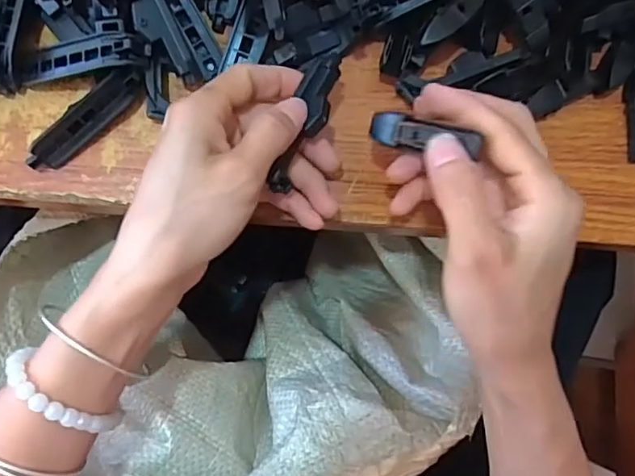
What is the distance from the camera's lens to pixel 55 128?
263mm

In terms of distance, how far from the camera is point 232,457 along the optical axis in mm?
352

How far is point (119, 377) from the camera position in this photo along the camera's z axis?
0.778ft

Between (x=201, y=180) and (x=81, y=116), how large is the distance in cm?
9.8

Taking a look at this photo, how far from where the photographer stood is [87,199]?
27.8cm

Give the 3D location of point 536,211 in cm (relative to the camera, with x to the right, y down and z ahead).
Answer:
(9.0, -1.1, 22.5)

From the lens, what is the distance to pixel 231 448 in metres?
0.35

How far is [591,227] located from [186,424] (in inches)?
10.86

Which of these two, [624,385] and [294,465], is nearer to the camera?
[294,465]

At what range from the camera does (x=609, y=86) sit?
12.16 inches

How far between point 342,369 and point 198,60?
0.23 meters

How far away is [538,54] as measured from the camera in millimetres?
310

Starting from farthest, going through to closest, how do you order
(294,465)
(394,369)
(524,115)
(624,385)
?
(624,385) > (394,369) > (294,465) > (524,115)

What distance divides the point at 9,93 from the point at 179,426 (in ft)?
0.73

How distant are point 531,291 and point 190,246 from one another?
0.14 meters

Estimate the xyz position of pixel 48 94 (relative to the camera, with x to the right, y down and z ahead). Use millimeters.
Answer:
(-146, -78, 279)

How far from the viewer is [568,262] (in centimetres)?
23.0

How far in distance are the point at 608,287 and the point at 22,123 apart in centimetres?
47.0

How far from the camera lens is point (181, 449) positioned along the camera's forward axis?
335mm

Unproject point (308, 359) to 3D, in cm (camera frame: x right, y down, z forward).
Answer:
(-0.7, 9.1, 39.6)

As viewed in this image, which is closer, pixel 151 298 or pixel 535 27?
pixel 151 298

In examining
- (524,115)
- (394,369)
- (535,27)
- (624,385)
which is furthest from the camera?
(624,385)

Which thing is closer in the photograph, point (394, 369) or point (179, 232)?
point (179, 232)
